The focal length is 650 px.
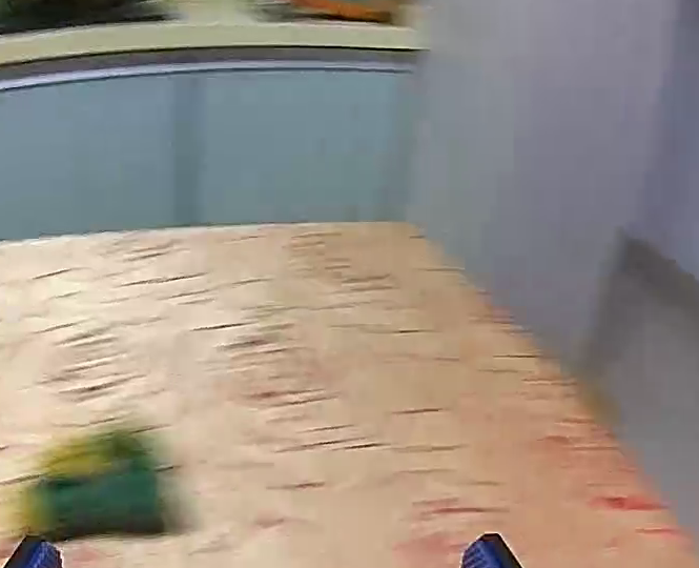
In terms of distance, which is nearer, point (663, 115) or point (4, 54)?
point (4, 54)

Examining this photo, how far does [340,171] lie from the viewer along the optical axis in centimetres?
112.2

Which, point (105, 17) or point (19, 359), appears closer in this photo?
point (19, 359)

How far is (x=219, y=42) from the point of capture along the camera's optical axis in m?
0.92

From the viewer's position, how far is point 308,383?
1.095ft

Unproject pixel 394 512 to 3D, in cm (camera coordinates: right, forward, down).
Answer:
(2.1, 26.2, 9.6)

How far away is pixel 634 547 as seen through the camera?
0.26 metres

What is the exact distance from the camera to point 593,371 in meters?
1.66

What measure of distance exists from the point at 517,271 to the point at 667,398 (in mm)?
873

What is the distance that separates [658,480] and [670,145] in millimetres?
1362

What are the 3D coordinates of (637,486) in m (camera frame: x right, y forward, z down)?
(0.149, 0.294, 0.095)

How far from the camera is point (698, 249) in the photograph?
211.9 cm

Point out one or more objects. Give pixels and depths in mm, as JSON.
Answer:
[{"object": "green wrapper", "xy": [101, 489], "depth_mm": 223}, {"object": "table", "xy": [259, 337], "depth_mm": 367}]

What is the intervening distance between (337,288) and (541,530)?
217 mm

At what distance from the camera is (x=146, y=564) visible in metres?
0.22

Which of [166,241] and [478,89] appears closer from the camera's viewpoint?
[166,241]

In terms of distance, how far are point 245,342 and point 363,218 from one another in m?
0.85

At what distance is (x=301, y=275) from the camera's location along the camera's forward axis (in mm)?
440
